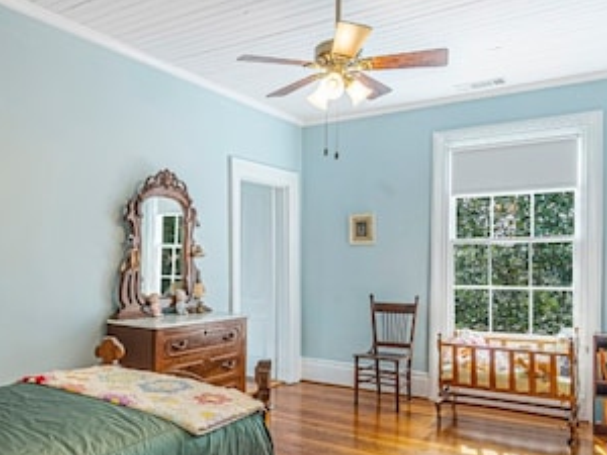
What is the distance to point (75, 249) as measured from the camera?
11.5 ft

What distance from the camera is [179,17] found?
349cm

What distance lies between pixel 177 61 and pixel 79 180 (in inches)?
49.6

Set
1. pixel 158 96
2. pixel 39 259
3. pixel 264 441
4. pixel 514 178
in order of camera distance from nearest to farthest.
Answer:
pixel 264 441 → pixel 39 259 → pixel 158 96 → pixel 514 178

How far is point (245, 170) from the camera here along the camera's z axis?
5178mm

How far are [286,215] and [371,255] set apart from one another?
96 centimetres

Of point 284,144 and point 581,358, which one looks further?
point 284,144

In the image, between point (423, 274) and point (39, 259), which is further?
point (423, 274)

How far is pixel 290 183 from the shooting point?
5.84 metres

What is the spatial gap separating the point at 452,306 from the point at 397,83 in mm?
1992

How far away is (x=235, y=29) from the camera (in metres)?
3.69

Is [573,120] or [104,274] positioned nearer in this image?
[104,274]

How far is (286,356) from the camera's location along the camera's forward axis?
577cm

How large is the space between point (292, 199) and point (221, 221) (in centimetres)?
120

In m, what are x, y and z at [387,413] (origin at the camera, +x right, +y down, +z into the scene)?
(0.68, 1.56, 4.71)

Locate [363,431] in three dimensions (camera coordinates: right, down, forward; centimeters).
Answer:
(43, 153, 417)

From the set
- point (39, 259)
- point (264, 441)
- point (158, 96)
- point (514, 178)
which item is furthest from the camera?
point (514, 178)

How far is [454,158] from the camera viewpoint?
5320 millimetres

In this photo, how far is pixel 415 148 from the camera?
17.9 ft

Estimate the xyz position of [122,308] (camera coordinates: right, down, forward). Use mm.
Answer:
(-1257, 563, 3739)

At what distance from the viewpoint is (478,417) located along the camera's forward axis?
471 cm

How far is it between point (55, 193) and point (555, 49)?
349cm

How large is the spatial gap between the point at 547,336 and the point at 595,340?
0.41 metres
